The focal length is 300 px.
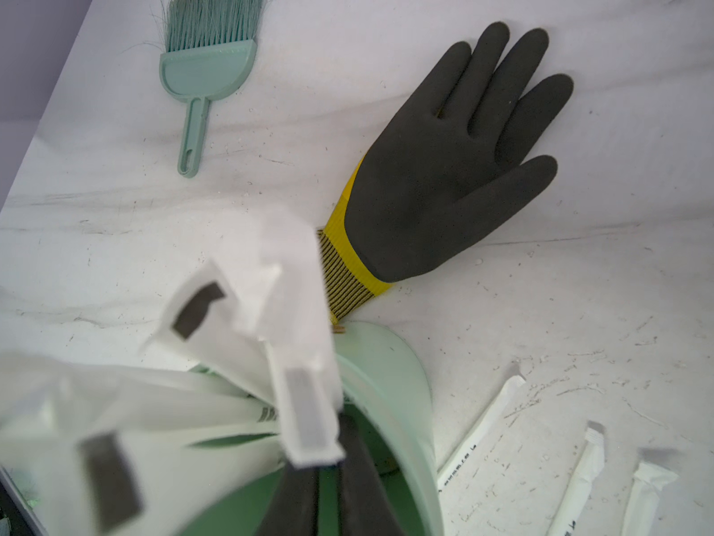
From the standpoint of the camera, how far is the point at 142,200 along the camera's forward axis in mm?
306

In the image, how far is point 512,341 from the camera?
222mm

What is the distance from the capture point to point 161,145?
30.8 cm

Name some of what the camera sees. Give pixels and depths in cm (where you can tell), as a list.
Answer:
- teal hand brush (202, 69): 29.8 cm
- pale mint-green storage container (394, 385)

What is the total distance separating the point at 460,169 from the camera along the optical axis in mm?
221

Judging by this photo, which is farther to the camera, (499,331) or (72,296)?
(72,296)

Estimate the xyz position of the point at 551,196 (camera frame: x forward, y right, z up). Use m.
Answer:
(0.227, 0.135, 0.047)

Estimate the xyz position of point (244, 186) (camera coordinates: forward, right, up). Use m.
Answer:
(0.280, -0.111, 0.074)

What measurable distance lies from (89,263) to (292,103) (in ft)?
0.934

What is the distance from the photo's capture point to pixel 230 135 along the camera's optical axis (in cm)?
29.0

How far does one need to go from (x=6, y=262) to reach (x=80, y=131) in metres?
0.191

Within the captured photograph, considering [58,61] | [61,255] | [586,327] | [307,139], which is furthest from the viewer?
[58,61]

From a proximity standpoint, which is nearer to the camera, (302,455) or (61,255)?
(302,455)

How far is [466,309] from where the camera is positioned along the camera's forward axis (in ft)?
0.755

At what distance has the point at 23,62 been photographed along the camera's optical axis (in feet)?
1.108

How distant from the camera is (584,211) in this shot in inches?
8.74

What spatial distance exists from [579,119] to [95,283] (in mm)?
472
